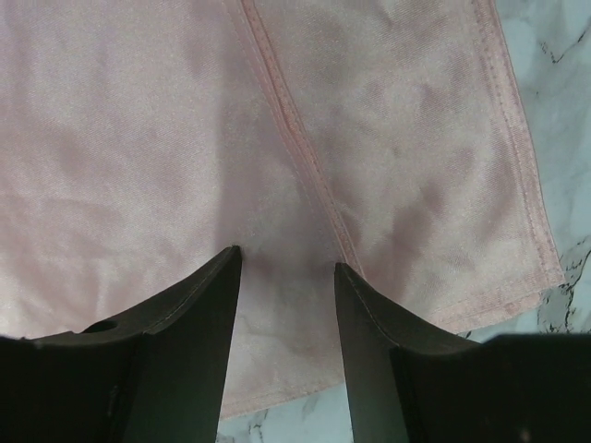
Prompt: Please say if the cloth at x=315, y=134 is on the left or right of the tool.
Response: right

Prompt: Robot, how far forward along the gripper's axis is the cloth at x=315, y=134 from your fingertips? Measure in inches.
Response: 1.4

